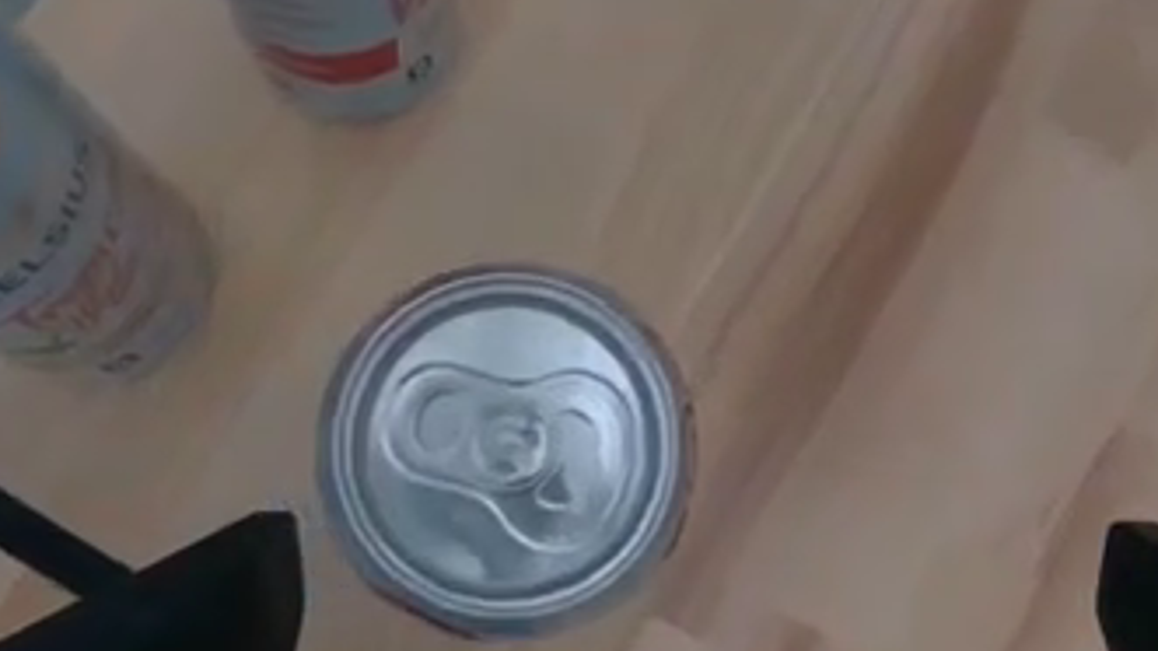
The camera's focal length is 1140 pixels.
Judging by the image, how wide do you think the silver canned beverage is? 5.8 cm or so.
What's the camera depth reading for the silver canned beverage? About 17.7 cm from the camera.
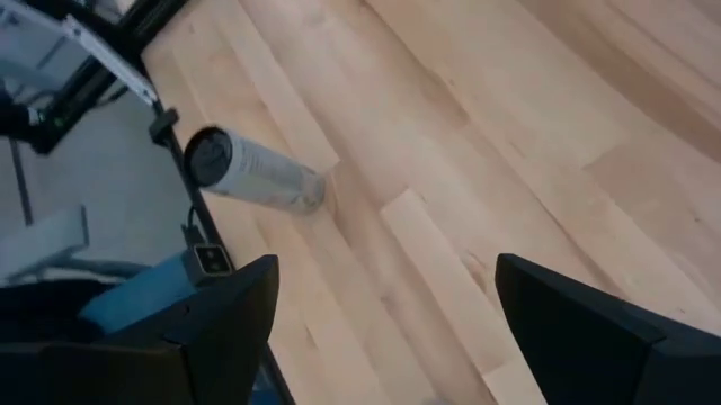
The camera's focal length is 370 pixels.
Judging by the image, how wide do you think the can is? 5.1 cm or so.
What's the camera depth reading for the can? About 32.0 cm from the camera.
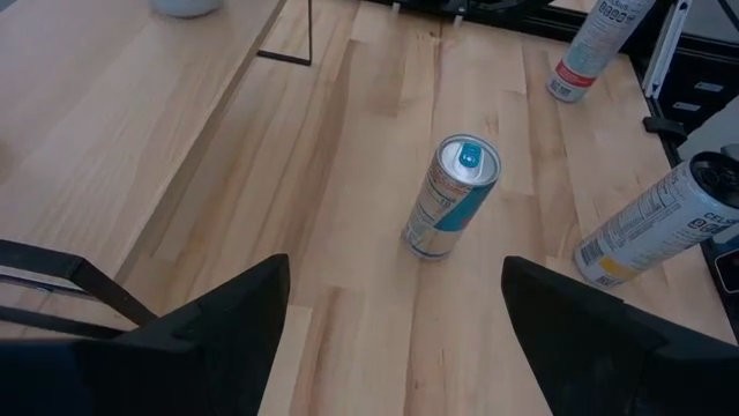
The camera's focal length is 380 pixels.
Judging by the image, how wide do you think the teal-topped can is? 4.9 cm or so.
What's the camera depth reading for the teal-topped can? About 29.4 cm from the camera.
